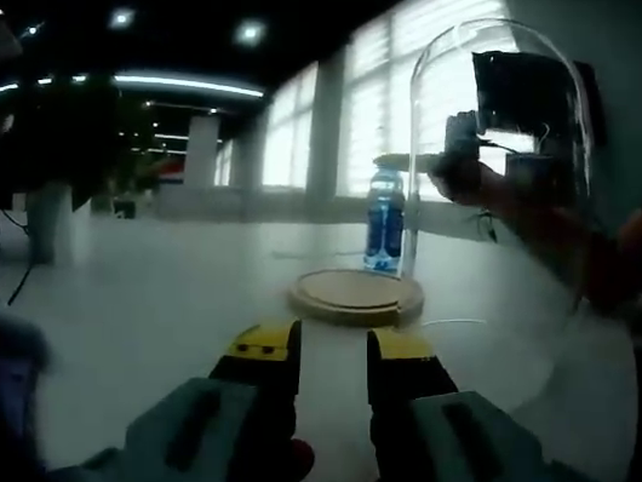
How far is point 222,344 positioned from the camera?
0.198 metres

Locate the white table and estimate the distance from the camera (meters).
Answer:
[144,322], 0.202 meters

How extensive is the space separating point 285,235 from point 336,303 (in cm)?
61.6

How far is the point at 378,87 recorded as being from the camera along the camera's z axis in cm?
198.1

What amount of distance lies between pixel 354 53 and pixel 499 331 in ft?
9.810

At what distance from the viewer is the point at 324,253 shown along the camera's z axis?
2.005ft

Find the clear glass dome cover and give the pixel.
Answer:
[496, 153]

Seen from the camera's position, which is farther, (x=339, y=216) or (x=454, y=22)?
(x=339, y=216)

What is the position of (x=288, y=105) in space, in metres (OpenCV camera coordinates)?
(-0.575, -2.222, 3.826)

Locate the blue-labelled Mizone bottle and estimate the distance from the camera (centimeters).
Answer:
[384, 223], 45.2 centimeters

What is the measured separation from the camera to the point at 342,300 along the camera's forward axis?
281mm

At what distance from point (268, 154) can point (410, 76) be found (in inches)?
134.62

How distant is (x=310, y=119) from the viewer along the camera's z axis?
310.0 centimetres

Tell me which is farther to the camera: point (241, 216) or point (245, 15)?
point (245, 15)

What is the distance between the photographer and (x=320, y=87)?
9.569 ft

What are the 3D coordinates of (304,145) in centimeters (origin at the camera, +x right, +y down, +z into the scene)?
(-23.0, -124.4, 321.4)

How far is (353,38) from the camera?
2.281 m

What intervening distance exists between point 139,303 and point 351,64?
293.2cm

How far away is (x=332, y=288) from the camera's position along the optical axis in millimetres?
324

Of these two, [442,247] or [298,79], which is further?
[298,79]
